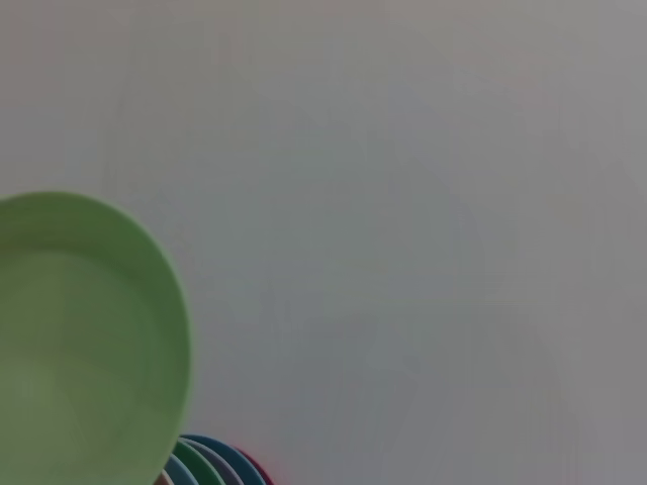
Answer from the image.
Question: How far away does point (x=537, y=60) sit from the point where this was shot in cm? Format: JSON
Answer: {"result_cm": 59.5}

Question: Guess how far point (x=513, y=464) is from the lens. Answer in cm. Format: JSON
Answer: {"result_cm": 49.3}

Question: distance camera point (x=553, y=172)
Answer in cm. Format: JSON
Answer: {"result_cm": 55.8}

